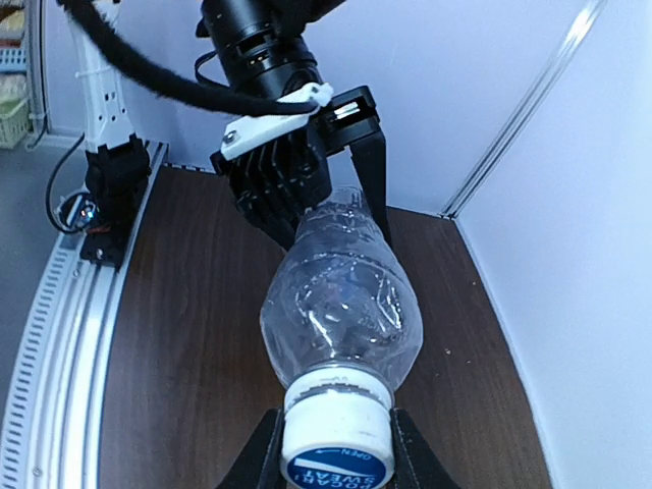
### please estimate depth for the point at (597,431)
The depth is 411 millimetres.

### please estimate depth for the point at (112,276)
The depth is 424 millimetres.

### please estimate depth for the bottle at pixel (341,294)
The depth is 113 millimetres.

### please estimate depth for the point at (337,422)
The depth is 75 millimetres.

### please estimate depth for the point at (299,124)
The depth is 131 millimetres.

